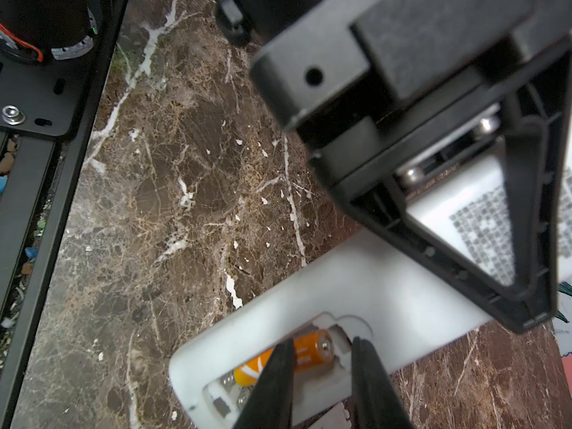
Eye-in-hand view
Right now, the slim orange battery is 0.8 cm from the gripper tips.
